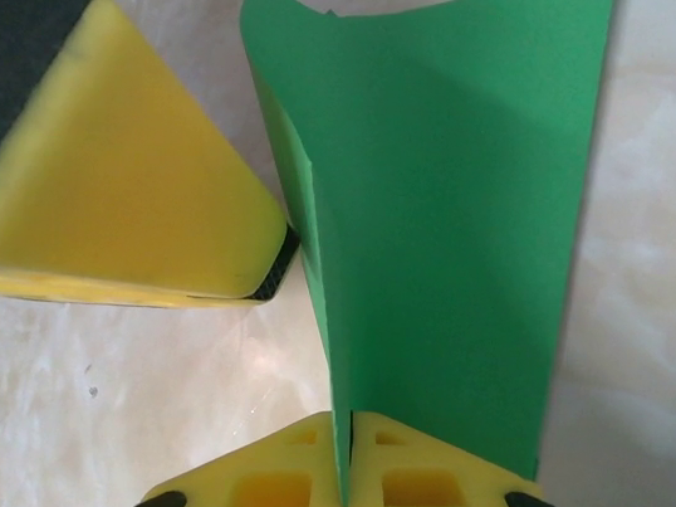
Distance the end effector must still advance to come level with the green paper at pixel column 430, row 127?
A) 2.0 centimeters
B) 4.3 centimeters
C) 0.9 centimeters

B

What lateral correction lines the TCP up with the green paper?

1.8 centimeters to the right

